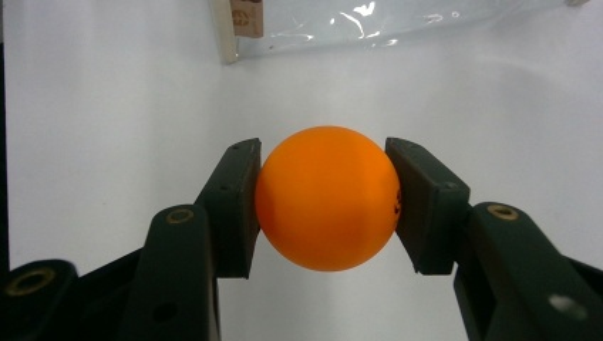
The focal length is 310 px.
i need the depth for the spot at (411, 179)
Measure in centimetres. 8.4
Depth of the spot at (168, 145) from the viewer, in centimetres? 21.3
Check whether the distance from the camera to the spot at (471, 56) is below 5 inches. No.
